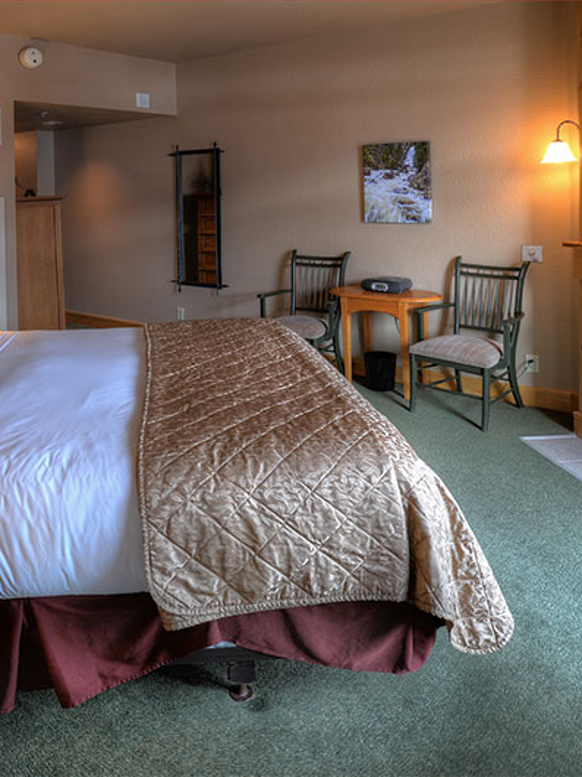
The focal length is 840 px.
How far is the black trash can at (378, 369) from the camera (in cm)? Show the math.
Edge pixels: (380, 350), (380, 392)
Physical size ~ 28.6 cm
Size in pixels = 392 - 350 = 42 px
Distance from the camera = focal length * physical size / size in pixels = 840 * 28.6 / 42 = 572.0 cm
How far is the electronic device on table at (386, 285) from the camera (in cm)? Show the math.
Edge pixels: (360, 285), (412, 285)
Physical size ~ 34.9 cm
Size in pixels = 412 - 360 = 52 px
Distance from the camera = focal length * physical size / size in pixels = 840 * 34.9 / 52 = 563.8 cm
